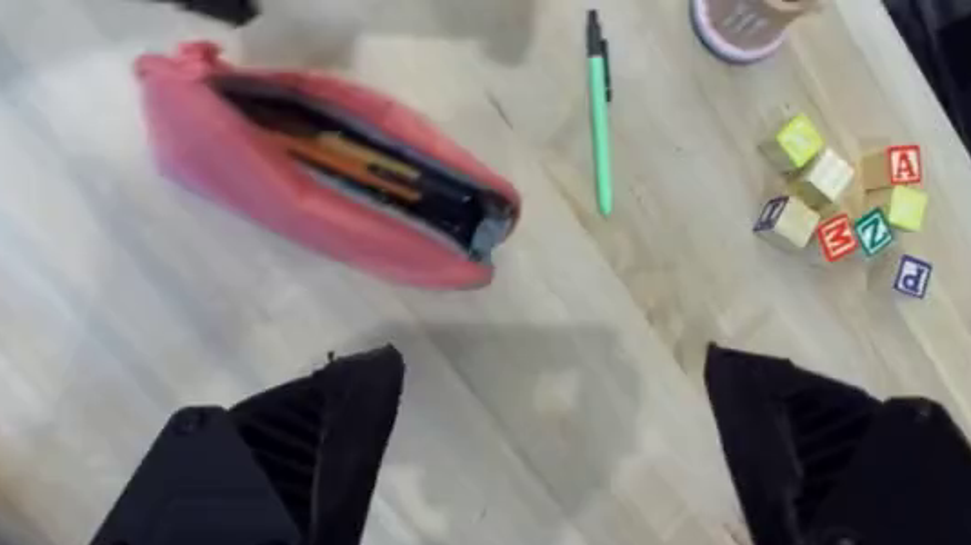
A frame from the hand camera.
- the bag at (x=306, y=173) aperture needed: 3.9 in.
